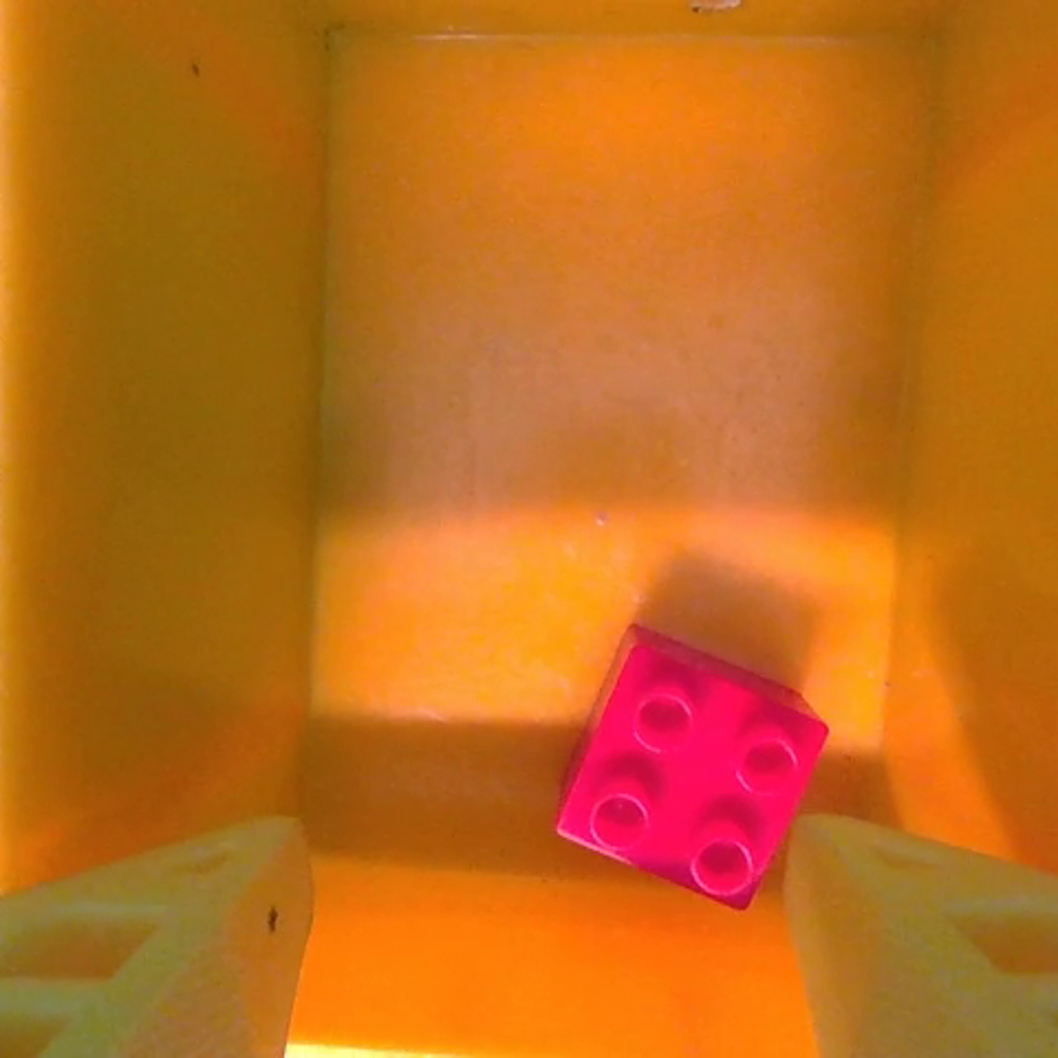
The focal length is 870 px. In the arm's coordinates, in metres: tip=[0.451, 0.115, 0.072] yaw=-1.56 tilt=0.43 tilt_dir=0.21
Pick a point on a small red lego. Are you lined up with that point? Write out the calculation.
Small red lego: at (699, 750)
Where the gripper would land: (568, 758)
Error right in the image ~ 0.020 m
Error up in the image ~ 0.002 m
Image right, in the arm's axes = (cos(yaw), sin(yaw)) = (cos(-1.56), sin(-1.56)) = (0.011, -1.000)
Image up, in the arm's axes = (-sin(yaw), cos(yaw)) = (1.000, 0.011)
Move = error right * image right + error up * image up = 0.020 * (0.011, -1.000) + 0.002 * (1.000, 0.011) = (0.002, -0.020) m
New position = tip + move = (0.451, 0.115) + (0.002, -0.020) = (0.453, 0.095) m
Distance to move = sqrt(0.002**2 + (-0.020)**2) = 0.02010 m
Lined up (within 0.02 m)? 0.02010 >= 0.02, so no
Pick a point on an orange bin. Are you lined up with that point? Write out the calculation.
Orange bin: at (386, 351)
Where the gripper would land: (568, 758)
Error right in the image ~ -0.031 m
Error up in the image ~ 0.064 m
Image right, in the arm's axes = (cos(yaw), sin(yaw)) = (cos(-1.56), sin(-1.56)) = (0.011, -1.000)
Image up, in the arm's axes = (-sin(yaw), cos(yaw)) = (1.000, 0.011)
Move = error right * image right + error up * image up = -0.031 * (0.011, -1.000) + 0.064 * (1.000, 0.011) = (0.064, 0.032) m
New position = tip + move = (0.451, 0.115) + (0.064, 0.032) = (0.515, 0.147) m
Distance to move = sqrt(0.064**2 + 0.032**2) = 0.072 m
Lined up (within 0.02 m)? 0.072 >= 0.02, so no
